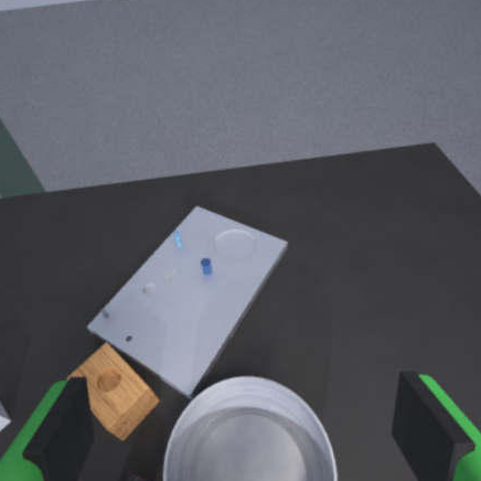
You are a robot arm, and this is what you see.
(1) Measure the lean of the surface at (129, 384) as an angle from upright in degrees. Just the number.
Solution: 90
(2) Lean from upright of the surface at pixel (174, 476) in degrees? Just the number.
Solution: 8
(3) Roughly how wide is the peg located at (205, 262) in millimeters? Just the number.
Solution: 12
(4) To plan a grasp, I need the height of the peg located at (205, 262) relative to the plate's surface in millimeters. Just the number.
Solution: 18
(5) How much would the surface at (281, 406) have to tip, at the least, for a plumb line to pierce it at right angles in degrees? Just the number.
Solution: 76
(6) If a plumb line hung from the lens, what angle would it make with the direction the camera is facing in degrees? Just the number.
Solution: 40
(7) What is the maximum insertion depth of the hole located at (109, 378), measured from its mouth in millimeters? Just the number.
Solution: 6
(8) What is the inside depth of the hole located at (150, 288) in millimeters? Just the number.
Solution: 6
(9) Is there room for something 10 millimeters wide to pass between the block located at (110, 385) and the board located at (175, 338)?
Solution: No.
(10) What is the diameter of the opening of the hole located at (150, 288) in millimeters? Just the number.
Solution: 16
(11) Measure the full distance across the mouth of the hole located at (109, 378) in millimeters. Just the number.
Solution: 22
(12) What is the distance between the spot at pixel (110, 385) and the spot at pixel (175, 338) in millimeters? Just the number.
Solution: 76
